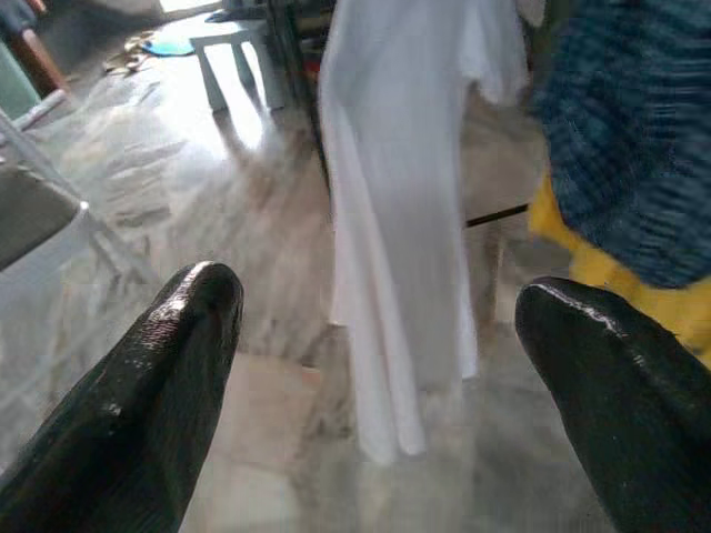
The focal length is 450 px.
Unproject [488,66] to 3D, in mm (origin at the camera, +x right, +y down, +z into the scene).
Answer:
(146, -224, 503)

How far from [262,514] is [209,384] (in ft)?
2.54

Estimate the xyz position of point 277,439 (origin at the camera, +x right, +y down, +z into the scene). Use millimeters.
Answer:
(-146, 313, 814)

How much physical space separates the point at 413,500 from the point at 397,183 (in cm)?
55.2

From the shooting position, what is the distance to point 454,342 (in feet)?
1.86

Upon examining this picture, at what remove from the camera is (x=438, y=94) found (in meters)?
0.41

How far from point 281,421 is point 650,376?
83.4cm

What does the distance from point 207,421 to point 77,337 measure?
1.15m

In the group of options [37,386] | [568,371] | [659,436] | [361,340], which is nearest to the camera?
[659,436]

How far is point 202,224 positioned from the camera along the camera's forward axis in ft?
4.06

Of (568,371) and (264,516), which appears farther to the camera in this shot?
(264,516)

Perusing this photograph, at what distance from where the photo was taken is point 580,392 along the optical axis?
3.16 inches

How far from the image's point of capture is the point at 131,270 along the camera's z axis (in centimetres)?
116.1

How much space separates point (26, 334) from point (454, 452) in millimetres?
1017

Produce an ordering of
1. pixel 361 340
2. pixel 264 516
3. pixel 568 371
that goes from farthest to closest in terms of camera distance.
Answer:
pixel 264 516 → pixel 361 340 → pixel 568 371

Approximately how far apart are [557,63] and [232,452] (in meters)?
0.77

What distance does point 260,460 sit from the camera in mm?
795

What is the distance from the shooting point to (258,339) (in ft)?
3.13

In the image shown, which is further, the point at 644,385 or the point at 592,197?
the point at 592,197

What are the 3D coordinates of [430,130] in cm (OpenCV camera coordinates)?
(6.6, -12.3, 40.8)

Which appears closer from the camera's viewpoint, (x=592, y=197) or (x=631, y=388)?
(x=631, y=388)

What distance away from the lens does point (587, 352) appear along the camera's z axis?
0.08 m

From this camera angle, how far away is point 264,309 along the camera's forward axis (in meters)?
1.00
